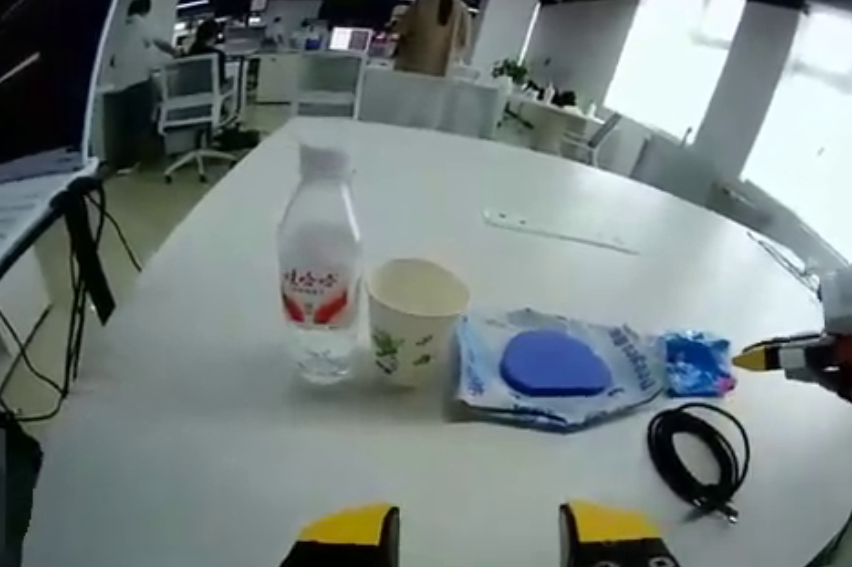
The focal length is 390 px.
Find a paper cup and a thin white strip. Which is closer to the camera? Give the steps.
Paper cup: pixel (415, 318), depth ≈ 24.6 cm
Thin white strip: pixel (551, 230), depth ≈ 61.4 cm
Depths: 24.6 < 61.4
Closer to the camera: paper cup
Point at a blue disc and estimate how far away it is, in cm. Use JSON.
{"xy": [551, 363], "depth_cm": 34.7}
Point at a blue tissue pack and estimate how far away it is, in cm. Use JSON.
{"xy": [697, 361], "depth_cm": 42.0}
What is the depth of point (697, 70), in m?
2.655
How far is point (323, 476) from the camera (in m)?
0.226
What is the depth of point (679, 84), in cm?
292.5
